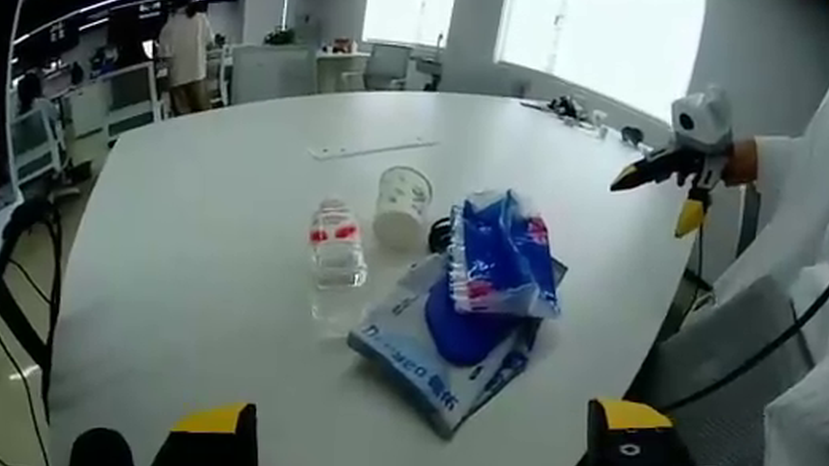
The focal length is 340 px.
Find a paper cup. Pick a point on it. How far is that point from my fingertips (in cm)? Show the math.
Where the fingertips would meet: at (416, 388), depth ≈ 12.4 cm
Paper cup: at (403, 199), depth ≈ 36.3 cm
Forward = object depth - fingertip depth = 36.3 - 12.4 = 23.9 cm
Right of the fingertips ≈ -1.9 cm
Down from the fingertips ≈ -11.6 cm
Straight-line distance = sqrt(forward^2 + right^2 + down^2) = sqrt(23.9^2 + (-1.9)^2 + (-11.6)^2) = 26.6 cm
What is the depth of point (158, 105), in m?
1.611
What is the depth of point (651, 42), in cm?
161.7
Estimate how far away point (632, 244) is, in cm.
50.2
